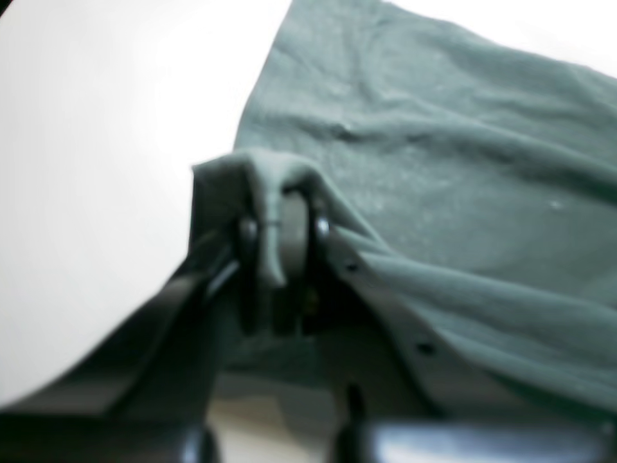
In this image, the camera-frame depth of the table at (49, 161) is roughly twenty-two centimetres.
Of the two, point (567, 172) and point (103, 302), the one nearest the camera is point (103, 302).
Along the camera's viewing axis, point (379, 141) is twenty-five centimetres out.
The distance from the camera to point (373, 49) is twenty-eight centimetres.
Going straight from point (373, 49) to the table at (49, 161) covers twenty-five centimetres.
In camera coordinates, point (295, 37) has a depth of twenty-eight centimetres.
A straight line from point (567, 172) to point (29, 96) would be thirty-nine centimetres long.
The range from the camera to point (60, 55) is twenty-five centimetres.
